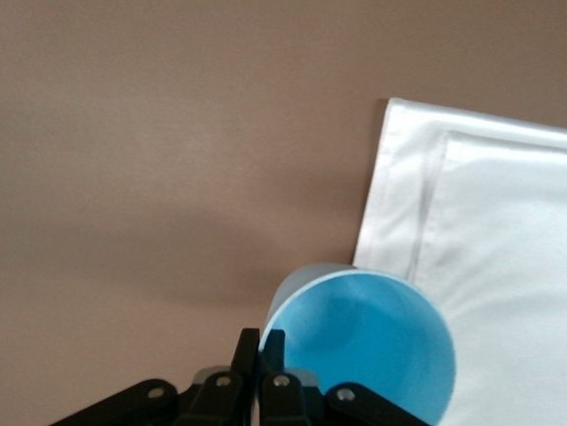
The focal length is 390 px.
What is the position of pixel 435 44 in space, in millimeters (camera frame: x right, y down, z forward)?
(111, -123, 279)

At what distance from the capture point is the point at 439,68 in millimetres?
281

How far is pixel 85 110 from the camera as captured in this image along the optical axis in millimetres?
289

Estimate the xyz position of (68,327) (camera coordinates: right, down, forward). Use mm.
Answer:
(-173, 92, 308)

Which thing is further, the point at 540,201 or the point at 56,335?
the point at 56,335

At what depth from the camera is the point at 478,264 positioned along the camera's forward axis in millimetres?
294

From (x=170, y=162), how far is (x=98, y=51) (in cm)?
9.6

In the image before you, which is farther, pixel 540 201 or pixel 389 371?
pixel 540 201

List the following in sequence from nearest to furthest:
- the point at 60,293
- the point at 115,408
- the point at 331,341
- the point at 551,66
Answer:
the point at 115,408, the point at 331,341, the point at 551,66, the point at 60,293

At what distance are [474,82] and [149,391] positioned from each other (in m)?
0.289

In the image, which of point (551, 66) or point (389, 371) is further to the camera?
point (551, 66)

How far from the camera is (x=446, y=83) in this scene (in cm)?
28.2

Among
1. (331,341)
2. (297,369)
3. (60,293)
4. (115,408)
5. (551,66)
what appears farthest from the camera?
(60,293)

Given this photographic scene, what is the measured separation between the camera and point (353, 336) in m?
0.219

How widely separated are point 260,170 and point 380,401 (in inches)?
8.22

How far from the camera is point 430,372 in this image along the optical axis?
163mm

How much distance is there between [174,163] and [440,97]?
0.204 m

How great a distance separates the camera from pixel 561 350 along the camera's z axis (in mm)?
301

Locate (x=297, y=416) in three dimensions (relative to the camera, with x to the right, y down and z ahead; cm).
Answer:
(0.3, 5.0, 9.4)

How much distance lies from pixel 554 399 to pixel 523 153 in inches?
7.87

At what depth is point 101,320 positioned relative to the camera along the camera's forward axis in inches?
12.08

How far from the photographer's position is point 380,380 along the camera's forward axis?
7.53 inches

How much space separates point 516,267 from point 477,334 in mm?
60
